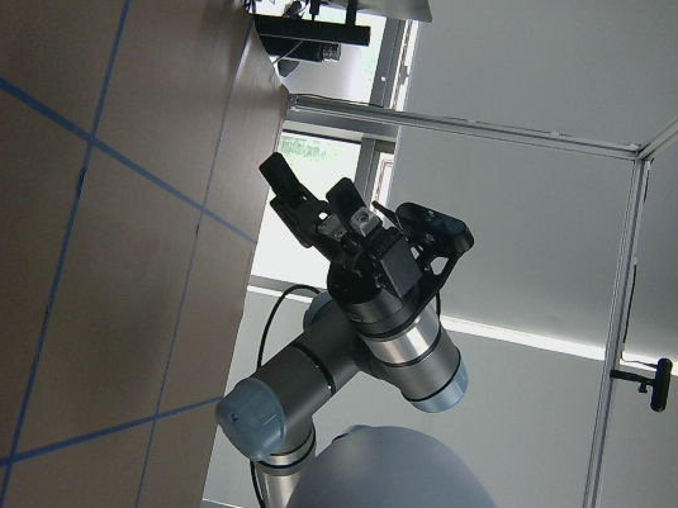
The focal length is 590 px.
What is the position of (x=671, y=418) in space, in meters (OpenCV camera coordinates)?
(1.400, 0.695, 2.434)

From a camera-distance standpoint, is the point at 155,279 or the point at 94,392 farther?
the point at 155,279

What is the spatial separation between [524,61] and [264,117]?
181.0cm

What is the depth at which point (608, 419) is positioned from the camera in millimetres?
1355

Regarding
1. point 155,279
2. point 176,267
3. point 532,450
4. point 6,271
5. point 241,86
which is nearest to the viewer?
point 6,271

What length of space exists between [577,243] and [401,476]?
2.602m

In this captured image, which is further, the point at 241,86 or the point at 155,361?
the point at 241,86

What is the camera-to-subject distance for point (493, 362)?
2.509 m

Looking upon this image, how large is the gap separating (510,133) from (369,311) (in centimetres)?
107.1

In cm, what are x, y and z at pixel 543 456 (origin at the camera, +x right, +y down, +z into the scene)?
(85.8, 85.4, 244.3)

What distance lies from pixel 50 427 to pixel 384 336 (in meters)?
0.490

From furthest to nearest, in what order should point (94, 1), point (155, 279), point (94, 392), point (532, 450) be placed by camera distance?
point (532, 450), point (155, 279), point (94, 392), point (94, 1)

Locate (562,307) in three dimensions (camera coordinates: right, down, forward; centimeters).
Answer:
(96.5, 23.0, 252.2)

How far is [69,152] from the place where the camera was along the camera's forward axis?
0.715 metres

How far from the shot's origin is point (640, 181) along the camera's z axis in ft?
4.682

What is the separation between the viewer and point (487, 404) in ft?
8.184

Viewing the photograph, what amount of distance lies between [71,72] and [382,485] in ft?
2.260

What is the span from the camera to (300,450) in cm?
65.0

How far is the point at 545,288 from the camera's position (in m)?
2.541

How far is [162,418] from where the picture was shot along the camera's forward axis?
114.1cm

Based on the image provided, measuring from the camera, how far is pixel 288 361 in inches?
24.97

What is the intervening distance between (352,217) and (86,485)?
678 mm
